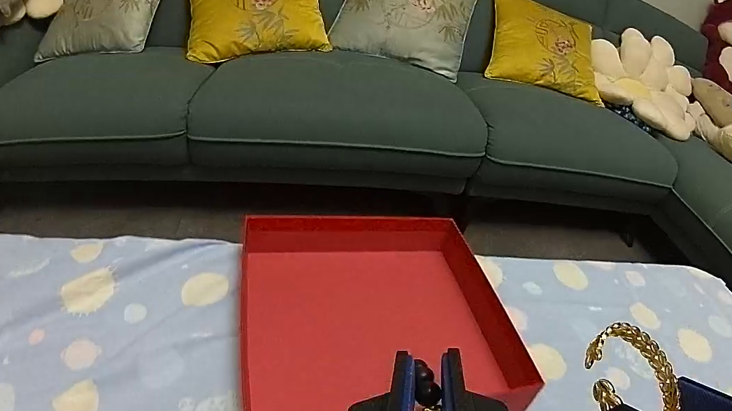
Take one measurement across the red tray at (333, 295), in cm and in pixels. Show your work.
Real size ≈ 25.8 cm
Edges: (240, 332), (513, 326)
Size in pixels = √((513 - 240)² + (332 - 326)²) = 273 px
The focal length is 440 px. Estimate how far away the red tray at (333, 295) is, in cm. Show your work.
Distance = focal length · real size / size in pixels = 440 · 25.8 / 273 = 41.6 cm
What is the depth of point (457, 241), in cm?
49.9
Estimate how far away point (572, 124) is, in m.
1.136
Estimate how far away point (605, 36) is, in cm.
152.9
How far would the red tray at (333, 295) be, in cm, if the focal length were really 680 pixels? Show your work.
Distance = focal length · real size / size in pixels = 680 · 25.8 / 273 = 64.3 cm
